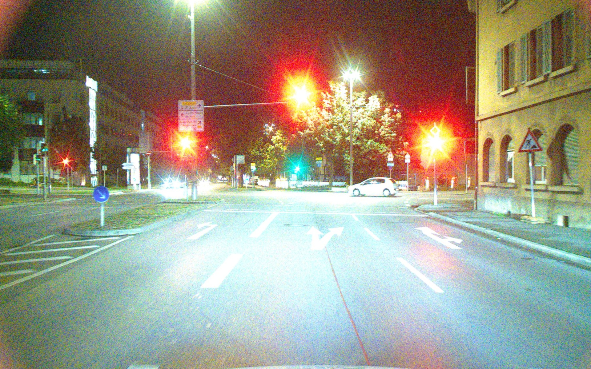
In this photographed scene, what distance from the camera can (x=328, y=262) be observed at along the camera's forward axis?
31.0 feet

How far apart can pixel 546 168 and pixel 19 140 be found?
47920mm

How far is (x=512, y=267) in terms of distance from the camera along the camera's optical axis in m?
9.12

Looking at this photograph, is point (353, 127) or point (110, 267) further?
point (353, 127)

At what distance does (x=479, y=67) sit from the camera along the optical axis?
22075 millimetres

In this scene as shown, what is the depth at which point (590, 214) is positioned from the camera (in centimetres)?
1391

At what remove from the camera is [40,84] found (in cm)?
7848

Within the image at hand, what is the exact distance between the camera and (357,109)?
63982mm

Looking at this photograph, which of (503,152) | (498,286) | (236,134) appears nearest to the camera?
(498,286)

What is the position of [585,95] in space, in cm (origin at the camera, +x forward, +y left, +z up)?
(1413, -811, 234)

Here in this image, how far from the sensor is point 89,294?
260 inches

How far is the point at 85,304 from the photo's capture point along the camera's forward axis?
6.08m

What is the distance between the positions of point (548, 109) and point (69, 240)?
48.2ft

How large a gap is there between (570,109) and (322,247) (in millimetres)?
9107

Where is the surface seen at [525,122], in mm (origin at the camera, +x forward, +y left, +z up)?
(17740, -8048, 2003)

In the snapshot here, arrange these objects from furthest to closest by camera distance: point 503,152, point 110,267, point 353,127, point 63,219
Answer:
point 353,127 > point 503,152 > point 63,219 > point 110,267

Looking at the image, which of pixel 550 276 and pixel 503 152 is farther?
pixel 503 152

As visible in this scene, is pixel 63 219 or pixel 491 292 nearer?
pixel 491 292

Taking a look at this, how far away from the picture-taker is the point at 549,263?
951 centimetres

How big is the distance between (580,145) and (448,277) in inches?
362

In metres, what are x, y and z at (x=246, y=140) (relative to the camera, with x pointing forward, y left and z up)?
(77.69, 8.43, 6.07)

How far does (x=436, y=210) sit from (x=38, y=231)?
57.2ft

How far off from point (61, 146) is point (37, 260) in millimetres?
72202
